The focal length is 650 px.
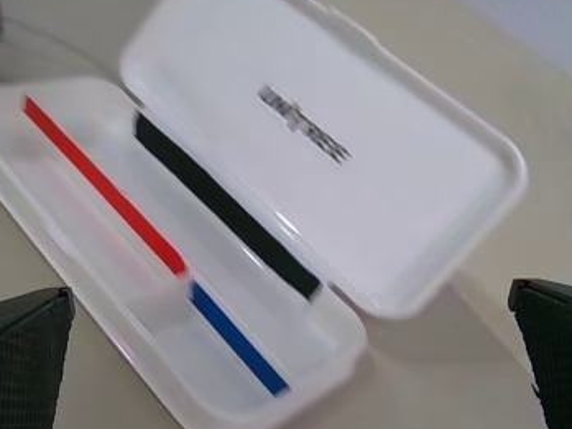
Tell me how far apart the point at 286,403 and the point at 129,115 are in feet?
0.604

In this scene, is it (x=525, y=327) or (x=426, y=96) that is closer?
(x=525, y=327)

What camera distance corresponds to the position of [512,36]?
0.741m

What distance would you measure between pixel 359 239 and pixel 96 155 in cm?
13.7

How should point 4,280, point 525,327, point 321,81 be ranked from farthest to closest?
point 321,81, point 4,280, point 525,327

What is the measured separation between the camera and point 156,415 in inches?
8.73

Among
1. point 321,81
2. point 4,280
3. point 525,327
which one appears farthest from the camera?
point 321,81

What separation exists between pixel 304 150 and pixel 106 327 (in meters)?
0.124

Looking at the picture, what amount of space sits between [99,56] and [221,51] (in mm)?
109

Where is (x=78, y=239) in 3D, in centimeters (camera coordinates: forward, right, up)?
(27.0, -8.8, -1.0)

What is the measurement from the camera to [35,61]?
37.3 centimetres

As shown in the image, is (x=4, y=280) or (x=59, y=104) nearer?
(x=4, y=280)

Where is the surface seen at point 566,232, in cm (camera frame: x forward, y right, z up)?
(42.8, 18.0, -1.2)

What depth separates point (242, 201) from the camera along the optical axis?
1.011 ft

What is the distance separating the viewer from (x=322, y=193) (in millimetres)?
298

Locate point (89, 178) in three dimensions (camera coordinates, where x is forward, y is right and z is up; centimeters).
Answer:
(30.0, -9.2, 1.7)

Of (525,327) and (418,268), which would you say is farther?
(418,268)

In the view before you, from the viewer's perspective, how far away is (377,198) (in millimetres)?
287

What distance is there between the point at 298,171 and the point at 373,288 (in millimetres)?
65

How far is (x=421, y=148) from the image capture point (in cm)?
28.2

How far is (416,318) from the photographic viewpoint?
311 millimetres

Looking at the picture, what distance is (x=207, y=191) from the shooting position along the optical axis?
0.314 meters
